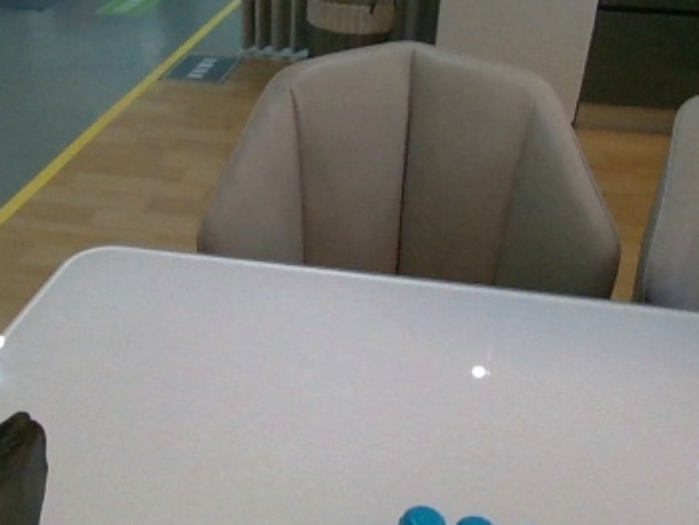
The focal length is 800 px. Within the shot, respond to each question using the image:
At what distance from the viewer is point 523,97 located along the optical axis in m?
0.862

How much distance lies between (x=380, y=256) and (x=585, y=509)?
42.4 cm

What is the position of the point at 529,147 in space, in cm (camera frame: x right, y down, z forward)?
(18.9, -12.1, 86.6)

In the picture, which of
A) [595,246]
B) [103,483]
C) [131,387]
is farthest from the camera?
[595,246]

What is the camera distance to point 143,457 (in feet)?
1.959

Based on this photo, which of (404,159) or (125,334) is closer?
(125,334)

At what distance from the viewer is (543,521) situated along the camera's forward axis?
1.835 ft

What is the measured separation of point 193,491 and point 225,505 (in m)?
0.028

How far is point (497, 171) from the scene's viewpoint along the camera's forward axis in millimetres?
880

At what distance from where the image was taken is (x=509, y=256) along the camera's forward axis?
90.8 centimetres

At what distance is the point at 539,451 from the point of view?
0.633 meters

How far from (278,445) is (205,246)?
35.6 cm

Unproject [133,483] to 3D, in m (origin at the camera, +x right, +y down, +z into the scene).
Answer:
(-0.157, 0.161, 0.570)

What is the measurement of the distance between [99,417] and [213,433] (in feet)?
0.315

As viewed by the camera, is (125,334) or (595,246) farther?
(595,246)

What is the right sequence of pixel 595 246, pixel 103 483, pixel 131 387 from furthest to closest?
pixel 595 246 → pixel 131 387 → pixel 103 483

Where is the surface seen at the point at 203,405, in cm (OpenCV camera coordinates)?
(-12.1, 11.8, 65.6)

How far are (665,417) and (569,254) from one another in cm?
23.6

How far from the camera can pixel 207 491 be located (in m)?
0.569

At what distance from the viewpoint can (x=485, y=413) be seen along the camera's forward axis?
0.675 metres

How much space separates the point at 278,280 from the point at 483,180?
0.813ft

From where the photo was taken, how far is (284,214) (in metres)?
0.906

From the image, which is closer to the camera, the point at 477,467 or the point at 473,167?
the point at 477,467
